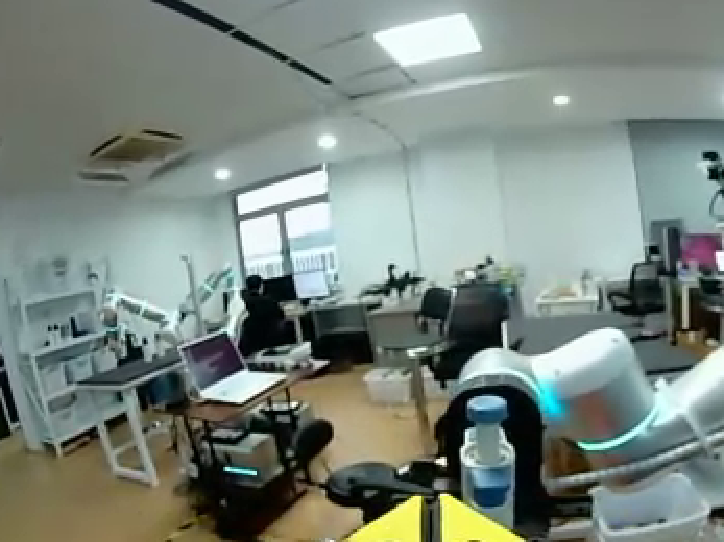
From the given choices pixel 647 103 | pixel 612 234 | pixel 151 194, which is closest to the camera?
pixel 647 103

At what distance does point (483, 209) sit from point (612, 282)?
1.631 metres

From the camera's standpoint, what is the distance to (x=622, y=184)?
428.4 centimetres

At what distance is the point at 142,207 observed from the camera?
501.2 cm

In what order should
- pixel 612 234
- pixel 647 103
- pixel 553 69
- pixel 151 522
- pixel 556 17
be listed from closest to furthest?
pixel 151 522, pixel 556 17, pixel 553 69, pixel 647 103, pixel 612 234

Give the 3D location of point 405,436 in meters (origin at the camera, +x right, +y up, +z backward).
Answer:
(0.281, -1.114, -2.824)

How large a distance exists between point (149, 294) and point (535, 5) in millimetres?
4800

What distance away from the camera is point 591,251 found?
445.6 cm

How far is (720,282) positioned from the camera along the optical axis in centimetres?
301.5

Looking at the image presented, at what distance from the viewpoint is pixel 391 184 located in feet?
17.352

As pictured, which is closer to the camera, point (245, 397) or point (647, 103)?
point (245, 397)

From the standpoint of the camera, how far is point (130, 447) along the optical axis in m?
3.003

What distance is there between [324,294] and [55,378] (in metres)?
3.429

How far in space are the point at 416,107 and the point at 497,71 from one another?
0.872m

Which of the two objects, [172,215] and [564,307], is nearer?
[564,307]

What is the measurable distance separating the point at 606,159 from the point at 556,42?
220.4 centimetres

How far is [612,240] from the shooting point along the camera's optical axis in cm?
436.4

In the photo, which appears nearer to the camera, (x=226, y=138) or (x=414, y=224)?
(x=226, y=138)

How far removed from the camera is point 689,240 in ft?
12.722

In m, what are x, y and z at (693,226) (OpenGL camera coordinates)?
(3.673, 0.650, -3.968)

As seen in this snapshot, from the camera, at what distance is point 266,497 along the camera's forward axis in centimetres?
223.7

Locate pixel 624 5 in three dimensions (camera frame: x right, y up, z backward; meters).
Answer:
(1.474, 1.704, -1.985)

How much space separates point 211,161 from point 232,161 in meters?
0.288
